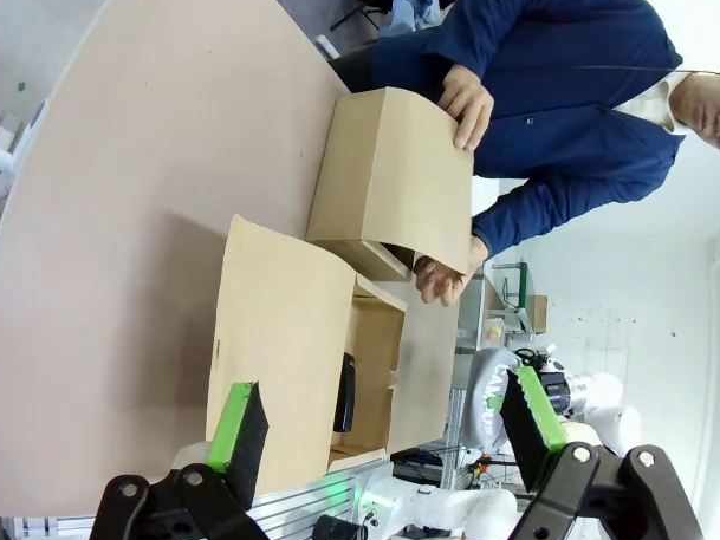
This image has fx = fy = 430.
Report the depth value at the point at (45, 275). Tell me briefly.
The z-distance from the camera to the point at (45, 275) is 261mm.

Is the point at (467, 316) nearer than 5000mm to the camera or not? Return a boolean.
true

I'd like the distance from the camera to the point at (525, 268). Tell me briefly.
From the viewpoint of this photo, the point at (525, 268) is 2182mm away.

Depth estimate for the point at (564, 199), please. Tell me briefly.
From the lens, the point at (564, 199) is about 791mm away.

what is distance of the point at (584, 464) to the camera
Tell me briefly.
The distance between the lens and the point at (584, 464) is 84mm.

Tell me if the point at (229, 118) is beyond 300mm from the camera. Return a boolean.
true

